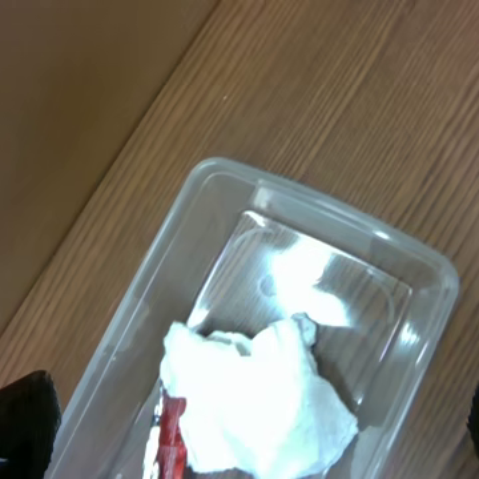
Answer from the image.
For pointing straight at the white napkin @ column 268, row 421, is the needed shift up or down in the camera frame? down
How far does the white napkin sit to either side of the jaws? Write numbers in words. right: three millimetres
370 millimetres forward along the gripper axis — would that still leave it short of the white napkin? no
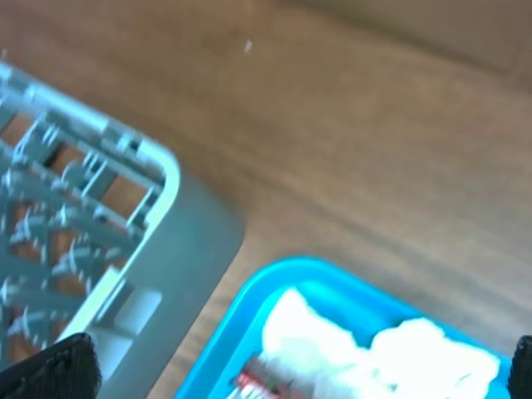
How far does the dish rack @ column 56, row 236 sit to either side of the jaws? Write numbers in words. left: two hundred seven millimetres
200 millimetres forward along the gripper axis — would that still leave it short of the teal tray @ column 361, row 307? no
